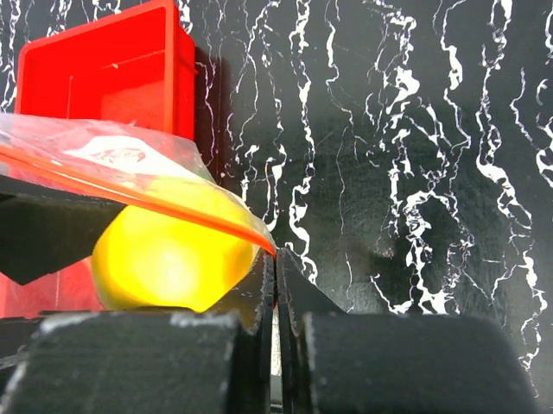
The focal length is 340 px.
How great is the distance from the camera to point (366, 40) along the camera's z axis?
423 mm

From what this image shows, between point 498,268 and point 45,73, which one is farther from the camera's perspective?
point 45,73

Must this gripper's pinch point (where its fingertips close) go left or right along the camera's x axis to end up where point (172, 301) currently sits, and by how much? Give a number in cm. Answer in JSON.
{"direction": "left", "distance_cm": 4.2}

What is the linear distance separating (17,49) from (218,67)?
467mm

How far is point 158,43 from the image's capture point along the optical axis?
0.507m

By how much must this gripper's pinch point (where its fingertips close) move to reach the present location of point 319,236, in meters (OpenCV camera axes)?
(0.050, 0.012, 0.264)

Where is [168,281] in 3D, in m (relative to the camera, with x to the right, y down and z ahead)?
(-0.046, 0.029, 0.138)

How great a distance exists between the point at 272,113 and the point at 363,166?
0.470 feet

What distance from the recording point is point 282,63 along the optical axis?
45.8 cm

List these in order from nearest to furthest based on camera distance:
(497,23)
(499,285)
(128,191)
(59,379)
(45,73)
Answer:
1. (59,379)
2. (128,191)
3. (499,285)
4. (497,23)
5. (45,73)

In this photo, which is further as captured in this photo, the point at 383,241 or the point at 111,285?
the point at 383,241

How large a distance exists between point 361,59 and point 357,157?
12.7 cm

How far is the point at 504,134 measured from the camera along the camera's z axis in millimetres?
359

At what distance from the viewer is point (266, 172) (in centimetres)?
44.7

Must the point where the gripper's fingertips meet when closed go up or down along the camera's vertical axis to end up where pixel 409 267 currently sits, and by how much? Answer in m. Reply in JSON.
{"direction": "down", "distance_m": 0.044}

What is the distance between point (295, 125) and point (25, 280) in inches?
13.42

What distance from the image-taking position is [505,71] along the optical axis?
366 mm

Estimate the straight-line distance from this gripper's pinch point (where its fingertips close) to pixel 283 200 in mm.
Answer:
287

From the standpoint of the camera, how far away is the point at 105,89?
1.851 feet

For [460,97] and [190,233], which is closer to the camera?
[190,233]

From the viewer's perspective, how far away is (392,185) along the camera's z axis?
391mm

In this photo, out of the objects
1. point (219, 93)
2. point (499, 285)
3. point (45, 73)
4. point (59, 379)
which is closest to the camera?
point (59, 379)

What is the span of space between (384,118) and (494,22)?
15.7 cm

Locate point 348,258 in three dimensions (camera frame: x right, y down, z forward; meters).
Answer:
(0.081, 0.056, 0.398)

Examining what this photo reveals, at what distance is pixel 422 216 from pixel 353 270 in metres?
0.099

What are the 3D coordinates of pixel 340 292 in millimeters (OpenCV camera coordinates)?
(70, 96, 397)

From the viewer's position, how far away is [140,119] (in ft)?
1.743
